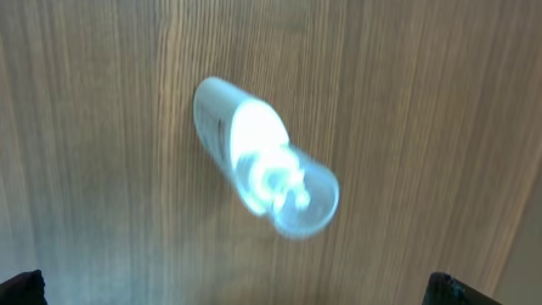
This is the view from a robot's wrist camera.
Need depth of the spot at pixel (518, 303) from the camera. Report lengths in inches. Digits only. 17.4
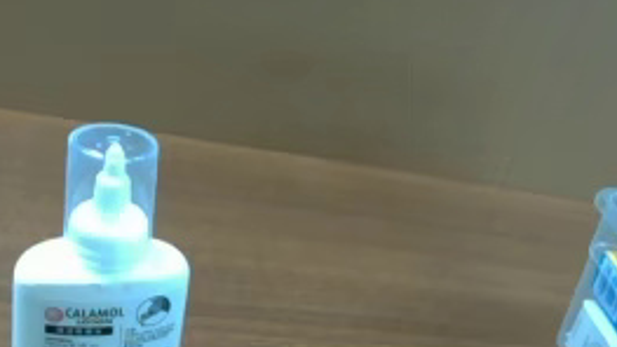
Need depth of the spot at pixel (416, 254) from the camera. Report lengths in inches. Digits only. 20.6
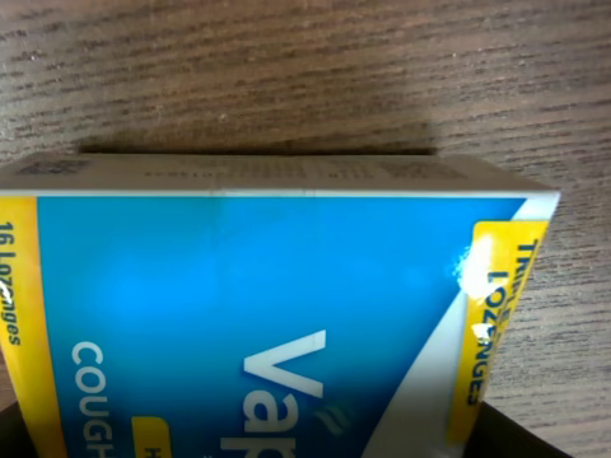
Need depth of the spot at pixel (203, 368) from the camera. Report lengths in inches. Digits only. 2.4
